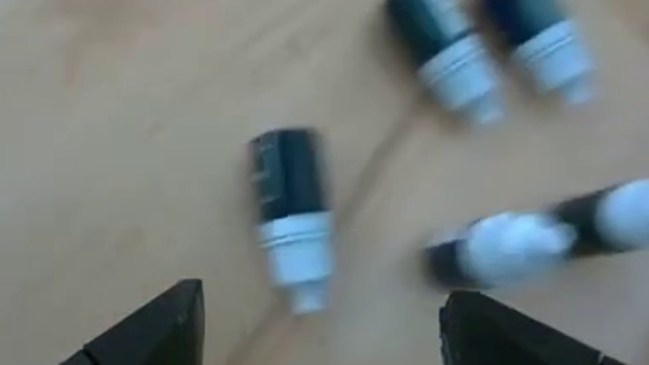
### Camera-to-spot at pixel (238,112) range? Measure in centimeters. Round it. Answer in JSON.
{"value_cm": 16}

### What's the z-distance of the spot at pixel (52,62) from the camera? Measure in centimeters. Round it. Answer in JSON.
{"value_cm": 15}

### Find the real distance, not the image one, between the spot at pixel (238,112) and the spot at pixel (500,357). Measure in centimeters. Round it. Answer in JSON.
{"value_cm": 11}

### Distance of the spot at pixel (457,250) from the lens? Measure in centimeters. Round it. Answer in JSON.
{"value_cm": 15}

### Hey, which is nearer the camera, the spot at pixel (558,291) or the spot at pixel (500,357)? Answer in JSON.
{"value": "spot at pixel (500,357)"}

